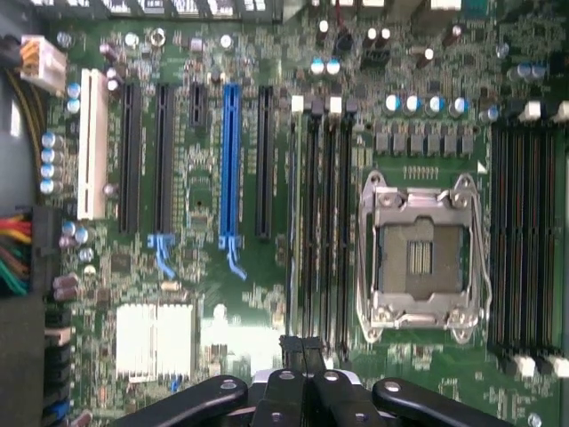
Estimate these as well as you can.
Question: What distance separates the spot at pixel (215, 167) from the camera (centimeters)?
Answer: Around 21.6 centimetres.

Question: Need depth of the CPU socket at (423, 253) from the camera. (in centimeters)
Answer: Around 21.3 centimetres.

Question: Distance from camera: which is greater, the spot at pixel (537, 277) or the spot at pixel (436, 405)?
Answer: The spot at pixel (537, 277).

Question: From the viewpoint of this shot, is the spot at pixel (322, 101) under 49 centimetres away? Reply YES or NO.
Answer: YES.

